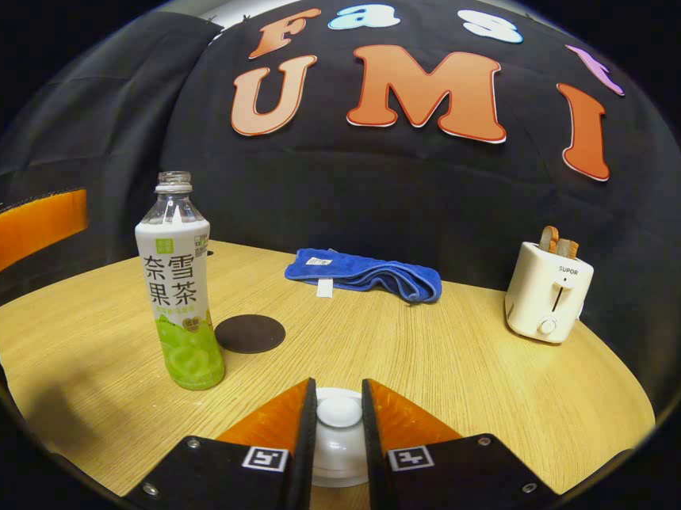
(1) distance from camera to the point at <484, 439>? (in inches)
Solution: Somewhere near 2.3 in.
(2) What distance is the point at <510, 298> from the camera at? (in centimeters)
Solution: 43.7 cm.
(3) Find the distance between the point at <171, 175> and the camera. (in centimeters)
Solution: Around 14.7 cm.
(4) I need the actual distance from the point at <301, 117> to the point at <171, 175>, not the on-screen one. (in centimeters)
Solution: 58.0 cm or so.
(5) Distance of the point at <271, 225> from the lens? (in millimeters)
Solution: 722 mm.
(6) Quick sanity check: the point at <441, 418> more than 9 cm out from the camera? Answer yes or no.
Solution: Yes.
